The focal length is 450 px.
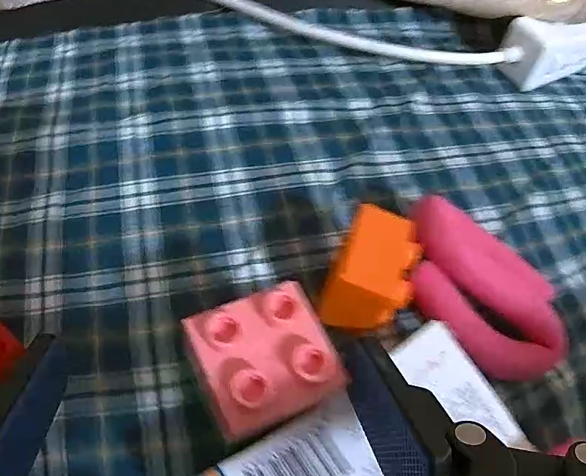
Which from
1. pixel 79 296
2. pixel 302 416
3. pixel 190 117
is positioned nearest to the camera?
pixel 302 416

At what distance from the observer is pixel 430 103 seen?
0.242 metres

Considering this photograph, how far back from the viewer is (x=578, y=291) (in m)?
0.186

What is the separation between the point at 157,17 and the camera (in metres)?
0.250

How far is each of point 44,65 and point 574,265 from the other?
300 mm

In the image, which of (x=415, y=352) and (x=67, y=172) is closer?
(x=415, y=352)

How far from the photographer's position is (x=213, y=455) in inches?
4.95

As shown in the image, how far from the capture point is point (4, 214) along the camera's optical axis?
15.5 cm

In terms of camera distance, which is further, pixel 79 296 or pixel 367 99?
pixel 367 99

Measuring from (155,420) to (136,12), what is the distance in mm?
242

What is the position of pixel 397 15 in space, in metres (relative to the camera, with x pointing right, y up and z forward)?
(0.081, 0.156, 0.292)

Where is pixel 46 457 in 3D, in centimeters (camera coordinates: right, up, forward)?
(-7.2, -6.9, 11.2)

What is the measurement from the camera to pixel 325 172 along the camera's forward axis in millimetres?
197

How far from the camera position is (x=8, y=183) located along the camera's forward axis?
0.537 ft

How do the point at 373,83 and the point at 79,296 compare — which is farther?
the point at 373,83

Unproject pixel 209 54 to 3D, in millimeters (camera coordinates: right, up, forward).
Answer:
(-43, 102, 233)

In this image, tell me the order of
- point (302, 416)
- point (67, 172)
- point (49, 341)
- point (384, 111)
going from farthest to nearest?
point (384, 111) > point (67, 172) > point (302, 416) > point (49, 341)

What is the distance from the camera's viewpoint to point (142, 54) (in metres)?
0.225

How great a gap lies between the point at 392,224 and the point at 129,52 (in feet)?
0.577

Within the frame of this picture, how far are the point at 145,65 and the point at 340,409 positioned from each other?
0.641 ft

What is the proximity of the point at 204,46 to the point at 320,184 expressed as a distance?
114 millimetres

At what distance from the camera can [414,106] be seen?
236 mm

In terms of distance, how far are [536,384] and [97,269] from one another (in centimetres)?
17.6
